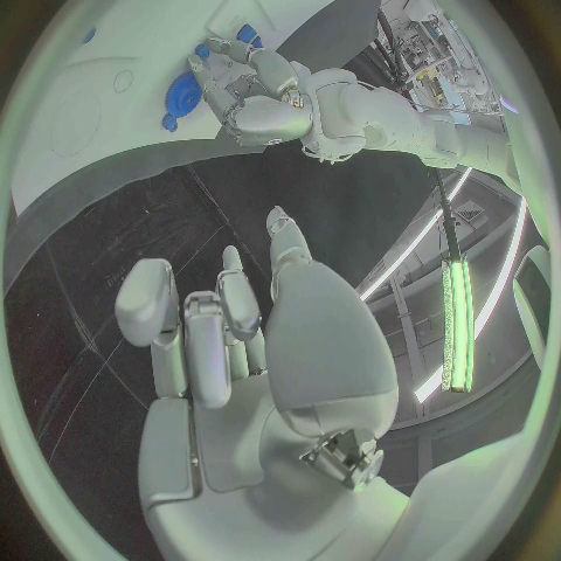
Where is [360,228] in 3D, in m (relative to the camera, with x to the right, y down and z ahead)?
(0.512, -0.247, 0.850)

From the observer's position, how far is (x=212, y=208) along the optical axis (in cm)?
83.5

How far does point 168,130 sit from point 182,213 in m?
0.618

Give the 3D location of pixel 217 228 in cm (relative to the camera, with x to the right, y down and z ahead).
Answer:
(-33.1, -23.8, 86.2)

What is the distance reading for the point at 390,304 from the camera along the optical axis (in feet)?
8.172

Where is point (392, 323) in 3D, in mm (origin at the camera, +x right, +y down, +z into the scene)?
(2001, 595, 2238)

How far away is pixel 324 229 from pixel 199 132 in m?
0.767

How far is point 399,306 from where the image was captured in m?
2.120

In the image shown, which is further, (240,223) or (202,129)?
(240,223)

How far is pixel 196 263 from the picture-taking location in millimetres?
750

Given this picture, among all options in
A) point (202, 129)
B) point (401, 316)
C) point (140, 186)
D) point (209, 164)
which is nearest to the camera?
point (202, 129)

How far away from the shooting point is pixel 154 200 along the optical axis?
584 mm

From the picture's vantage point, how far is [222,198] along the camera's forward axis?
82.4cm

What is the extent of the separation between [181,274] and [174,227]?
18.9 cm

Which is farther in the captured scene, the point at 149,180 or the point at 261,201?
the point at 261,201

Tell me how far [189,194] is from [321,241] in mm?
782

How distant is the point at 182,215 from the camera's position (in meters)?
0.701

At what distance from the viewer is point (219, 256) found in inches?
32.81

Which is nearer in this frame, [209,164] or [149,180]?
[149,180]

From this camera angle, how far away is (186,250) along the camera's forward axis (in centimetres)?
71.0

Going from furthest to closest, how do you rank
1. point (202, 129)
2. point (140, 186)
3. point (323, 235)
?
point (323, 235)
point (140, 186)
point (202, 129)

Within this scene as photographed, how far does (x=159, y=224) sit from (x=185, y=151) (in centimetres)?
48.8

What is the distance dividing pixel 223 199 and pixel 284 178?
0.351m
